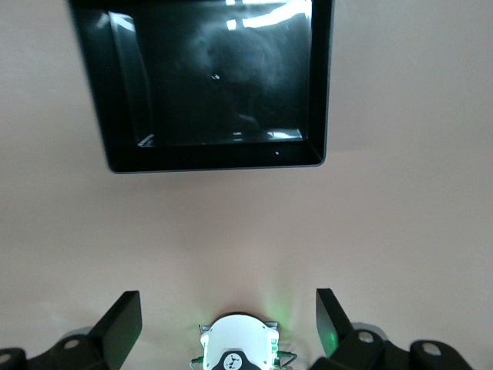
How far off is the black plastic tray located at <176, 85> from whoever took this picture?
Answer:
483 millimetres
